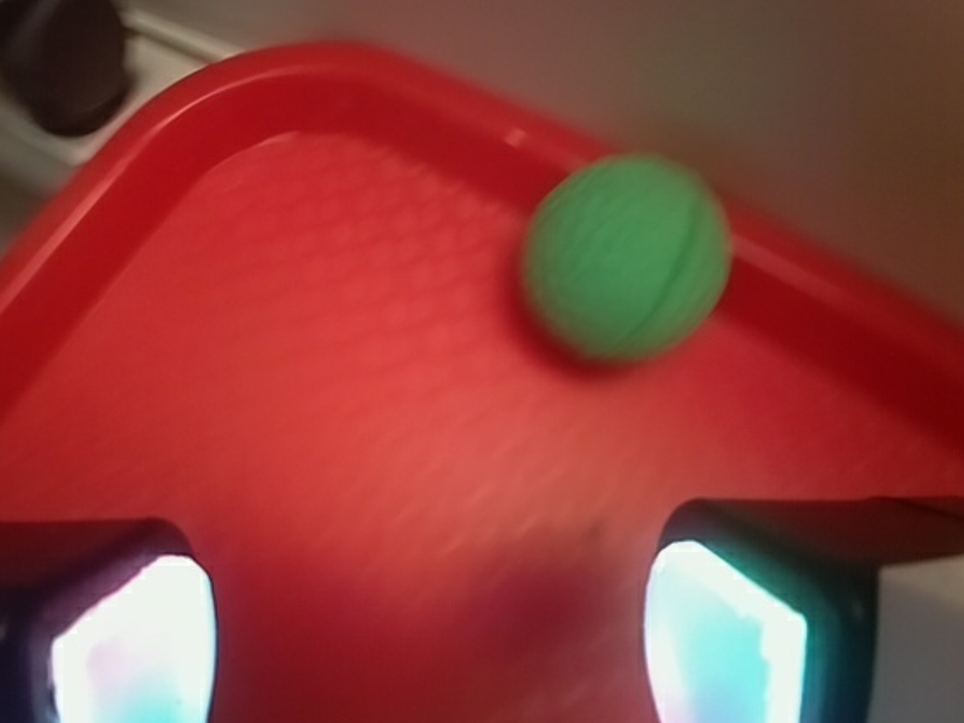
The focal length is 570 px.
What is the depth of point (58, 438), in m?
0.129
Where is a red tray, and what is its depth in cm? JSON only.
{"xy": [144, 279], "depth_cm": 14.2}
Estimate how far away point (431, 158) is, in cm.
15.0
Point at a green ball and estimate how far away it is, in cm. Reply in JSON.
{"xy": [629, 257], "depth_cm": 10.6}
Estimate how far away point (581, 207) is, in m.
0.111
